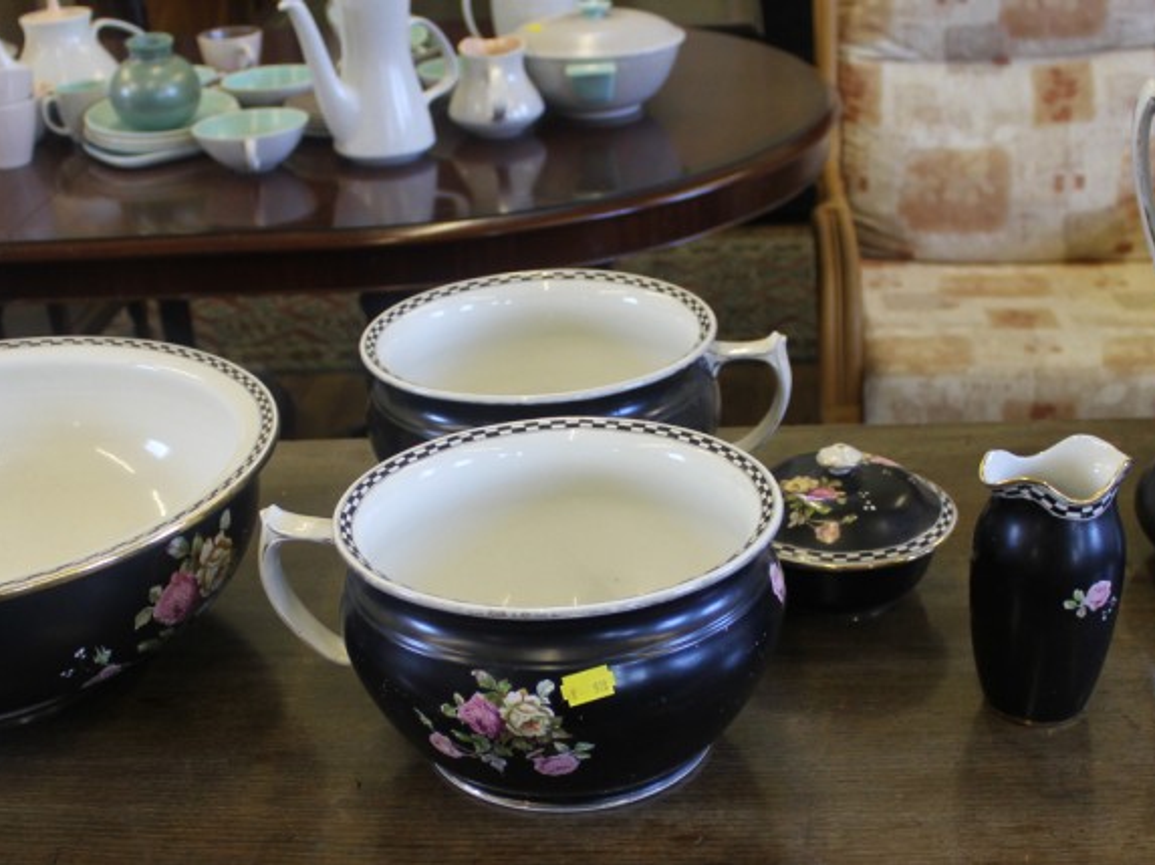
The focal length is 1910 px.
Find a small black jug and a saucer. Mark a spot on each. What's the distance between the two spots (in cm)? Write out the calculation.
Small black jug: pixel (1047, 577), depth ≈ 94.3 cm
Saucer: pixel (146, 140), depth ≈ 202.4 cm
Offset across the image ≈ 76.8 cm
Depth offset = 202.4 − 94.3 = 108.1 cm
Distance = √(offset across the image² + depth offset²) = √(76.8² + 108.1²) = 132.6 cm
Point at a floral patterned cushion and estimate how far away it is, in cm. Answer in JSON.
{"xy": [1024, 341], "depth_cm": 224.1}
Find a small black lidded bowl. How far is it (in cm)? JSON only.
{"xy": [857, 529], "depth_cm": 107.7}
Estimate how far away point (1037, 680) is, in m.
0.975
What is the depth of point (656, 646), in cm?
87.3
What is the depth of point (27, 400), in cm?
119.4
